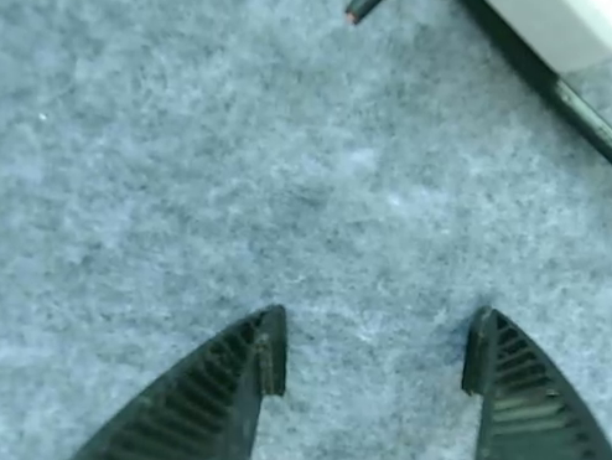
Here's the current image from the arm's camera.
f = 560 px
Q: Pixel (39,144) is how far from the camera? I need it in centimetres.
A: about 12.0 centimetres
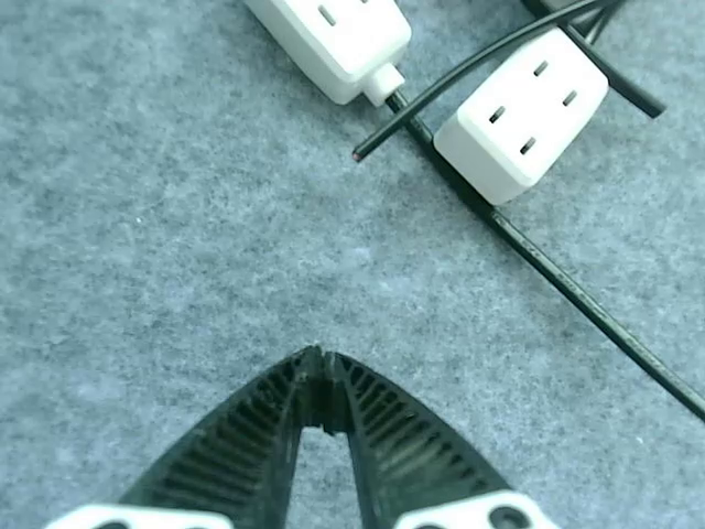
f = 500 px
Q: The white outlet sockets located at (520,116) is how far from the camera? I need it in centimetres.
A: about 14.0 centimetres
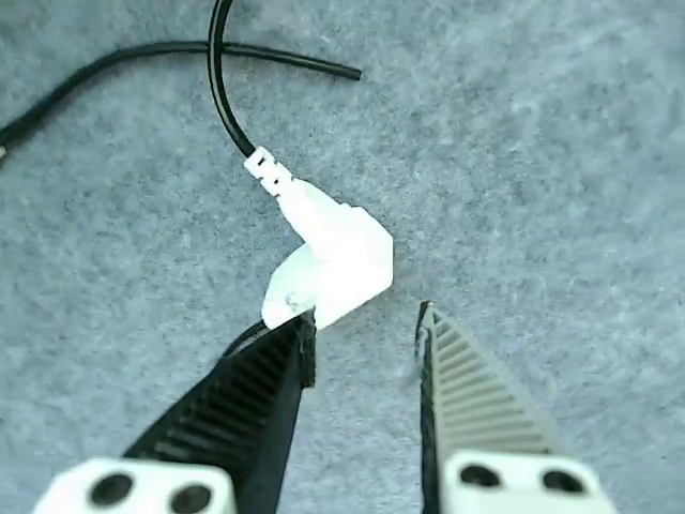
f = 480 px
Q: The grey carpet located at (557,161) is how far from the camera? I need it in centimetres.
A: about 17.5 centimetres
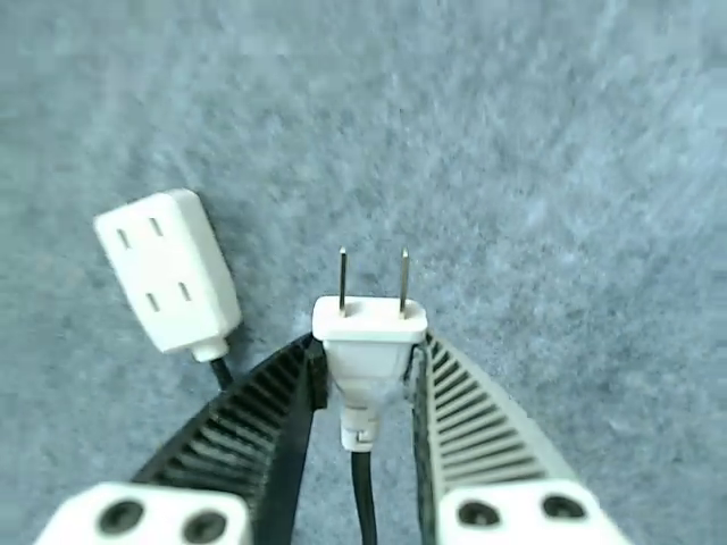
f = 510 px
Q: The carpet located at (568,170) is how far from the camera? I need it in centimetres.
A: about 16.2 centimetres
